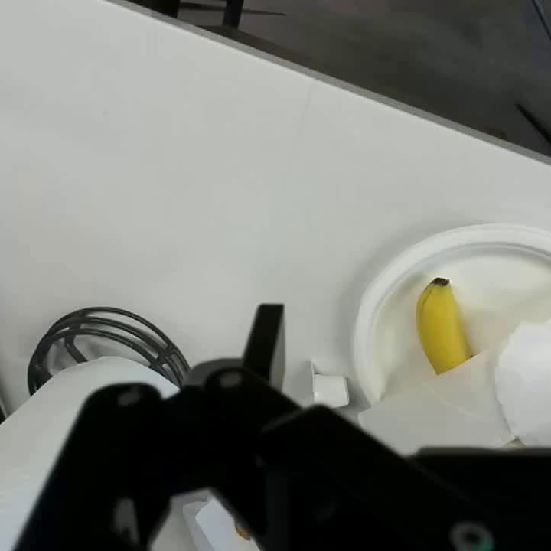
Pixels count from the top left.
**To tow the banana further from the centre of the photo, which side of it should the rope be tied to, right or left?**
Right

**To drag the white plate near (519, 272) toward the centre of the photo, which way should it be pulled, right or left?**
Left

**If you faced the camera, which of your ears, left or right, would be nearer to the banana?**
Left

